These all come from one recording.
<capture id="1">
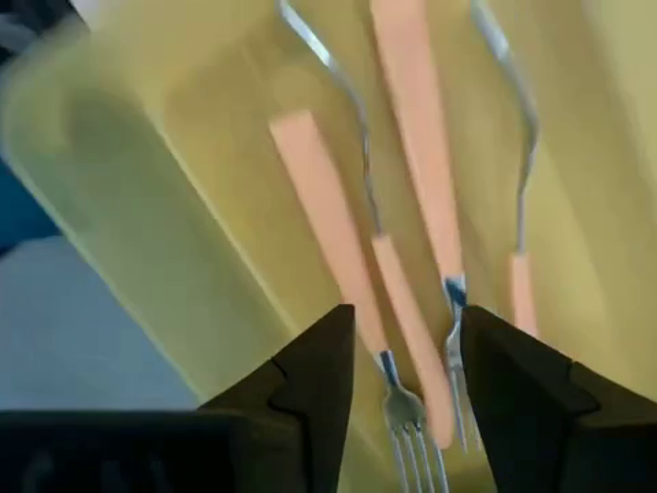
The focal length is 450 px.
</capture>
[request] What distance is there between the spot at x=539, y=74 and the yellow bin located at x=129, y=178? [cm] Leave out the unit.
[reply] 17.3
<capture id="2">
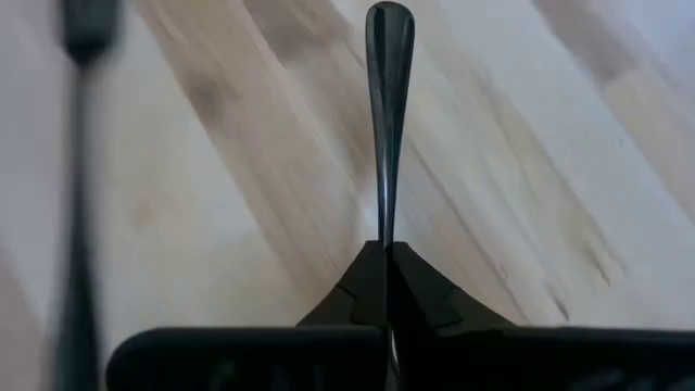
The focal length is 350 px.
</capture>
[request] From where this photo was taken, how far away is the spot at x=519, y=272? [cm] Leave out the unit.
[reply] 15.8
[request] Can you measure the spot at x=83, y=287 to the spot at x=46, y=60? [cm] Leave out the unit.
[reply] 10.0
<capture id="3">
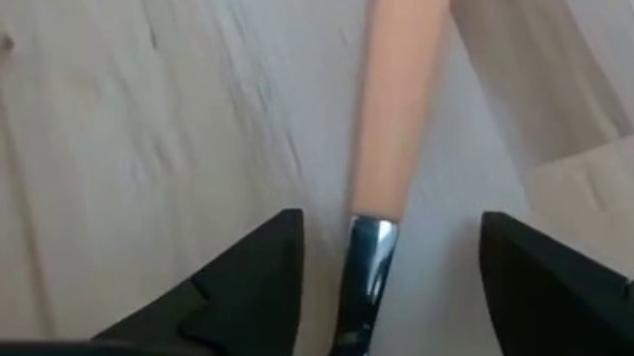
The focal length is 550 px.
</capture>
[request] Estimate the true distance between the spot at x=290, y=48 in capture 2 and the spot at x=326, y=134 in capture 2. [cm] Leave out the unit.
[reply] 4.5
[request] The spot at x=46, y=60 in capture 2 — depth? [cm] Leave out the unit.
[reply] 15.1
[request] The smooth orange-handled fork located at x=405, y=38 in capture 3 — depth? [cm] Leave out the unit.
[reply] 10.8
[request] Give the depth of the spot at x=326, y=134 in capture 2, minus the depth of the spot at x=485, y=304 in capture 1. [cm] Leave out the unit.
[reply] -3.5
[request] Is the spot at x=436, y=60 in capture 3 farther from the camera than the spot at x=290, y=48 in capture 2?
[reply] No
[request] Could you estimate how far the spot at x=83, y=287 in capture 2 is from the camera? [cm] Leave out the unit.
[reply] 13.5
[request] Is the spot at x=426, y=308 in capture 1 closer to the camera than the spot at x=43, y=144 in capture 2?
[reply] No
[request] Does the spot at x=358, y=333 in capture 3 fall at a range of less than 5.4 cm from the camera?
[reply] No
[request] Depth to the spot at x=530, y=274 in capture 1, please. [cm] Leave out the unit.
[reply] 18.2
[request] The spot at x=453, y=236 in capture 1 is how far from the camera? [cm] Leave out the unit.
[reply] 17.8
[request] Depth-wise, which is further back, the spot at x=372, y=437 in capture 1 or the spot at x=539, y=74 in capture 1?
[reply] spot at x=372, y=437 in capture 1
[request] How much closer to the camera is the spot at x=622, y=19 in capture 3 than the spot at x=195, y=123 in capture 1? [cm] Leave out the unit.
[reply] 6.3
